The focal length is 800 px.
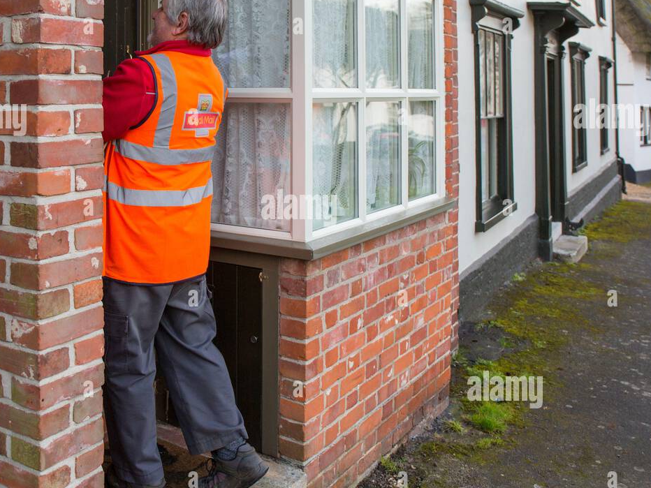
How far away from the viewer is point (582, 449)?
5050 mm

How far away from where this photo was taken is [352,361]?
410 cm

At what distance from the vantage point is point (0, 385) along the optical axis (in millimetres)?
2618

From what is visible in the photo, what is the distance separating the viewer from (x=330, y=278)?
12.6 feet

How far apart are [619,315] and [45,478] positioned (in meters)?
7.00

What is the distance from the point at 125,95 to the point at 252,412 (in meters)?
1.72

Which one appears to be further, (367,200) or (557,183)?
(557,183)

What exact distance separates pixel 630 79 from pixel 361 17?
20.3 m

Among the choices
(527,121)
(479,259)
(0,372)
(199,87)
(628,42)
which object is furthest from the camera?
(628,42)

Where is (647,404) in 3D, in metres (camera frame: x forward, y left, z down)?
(5.86, -2.33, 1.16)

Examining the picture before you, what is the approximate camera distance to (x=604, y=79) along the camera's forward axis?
59.9 ft

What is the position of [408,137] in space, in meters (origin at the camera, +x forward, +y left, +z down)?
(4.82, -0.50, -0.64)

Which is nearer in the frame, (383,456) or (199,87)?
(199,87)

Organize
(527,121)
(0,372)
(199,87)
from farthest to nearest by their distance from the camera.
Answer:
(527,121), (199,87), (0,372)

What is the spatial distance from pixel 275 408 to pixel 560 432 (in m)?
2.36

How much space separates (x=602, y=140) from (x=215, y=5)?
55.0 feet

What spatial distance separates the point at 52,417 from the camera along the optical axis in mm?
2579

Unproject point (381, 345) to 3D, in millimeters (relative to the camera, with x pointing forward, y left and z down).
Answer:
(4409, -305, 562)

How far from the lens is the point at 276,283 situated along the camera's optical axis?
375 cm

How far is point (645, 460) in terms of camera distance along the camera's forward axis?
16.1ft

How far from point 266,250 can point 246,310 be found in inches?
13.5

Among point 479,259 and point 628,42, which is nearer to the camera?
point 479,259

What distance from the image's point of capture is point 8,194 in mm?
2548
